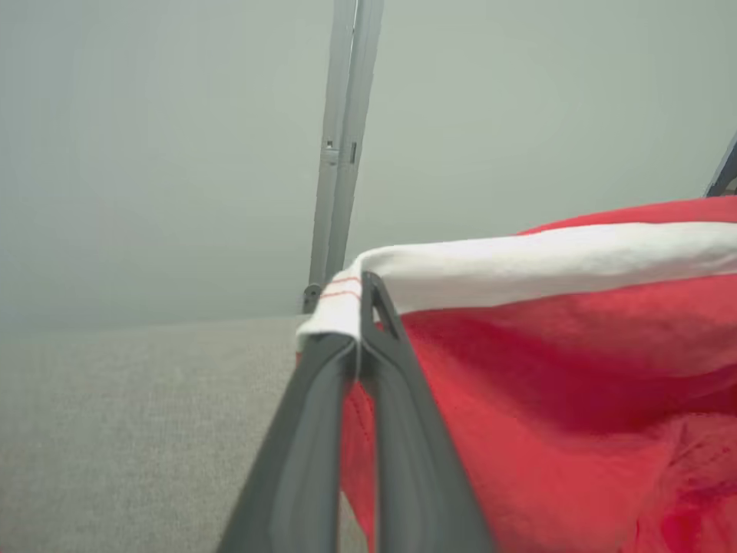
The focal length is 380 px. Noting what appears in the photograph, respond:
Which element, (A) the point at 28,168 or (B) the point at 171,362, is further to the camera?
(A) the point at 28,168

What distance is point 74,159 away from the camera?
1.566 ft

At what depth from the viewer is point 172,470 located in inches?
8.74

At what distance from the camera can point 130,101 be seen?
0.47 metres

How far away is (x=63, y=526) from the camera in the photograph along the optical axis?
183 millimetres

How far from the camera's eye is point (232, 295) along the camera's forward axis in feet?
2.18

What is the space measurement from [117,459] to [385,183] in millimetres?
564

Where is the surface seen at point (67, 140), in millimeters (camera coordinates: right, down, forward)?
(-402, -183, 464)

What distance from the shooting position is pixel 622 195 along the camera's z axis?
888 millimetres

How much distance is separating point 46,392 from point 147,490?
4.78 inches

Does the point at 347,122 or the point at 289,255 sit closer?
the point at 347,122

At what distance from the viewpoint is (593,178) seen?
0.83 metres

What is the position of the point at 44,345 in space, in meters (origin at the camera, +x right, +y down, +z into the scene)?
(-0.278, 0.060, 0.302)

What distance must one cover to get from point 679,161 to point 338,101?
84.7 centimetres

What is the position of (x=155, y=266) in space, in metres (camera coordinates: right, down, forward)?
(-0.345, -0.017, 0.588)

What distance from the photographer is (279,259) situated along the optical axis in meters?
0.66

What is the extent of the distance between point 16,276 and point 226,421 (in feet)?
1.68

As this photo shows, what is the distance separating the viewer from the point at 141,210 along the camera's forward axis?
1.773ft

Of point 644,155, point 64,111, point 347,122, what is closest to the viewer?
point 64,111

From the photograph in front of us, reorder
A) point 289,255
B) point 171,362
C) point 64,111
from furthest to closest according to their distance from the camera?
point 289,255
point 64,111
point 171,362

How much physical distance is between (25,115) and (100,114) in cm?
9.0

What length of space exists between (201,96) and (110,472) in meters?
0.47
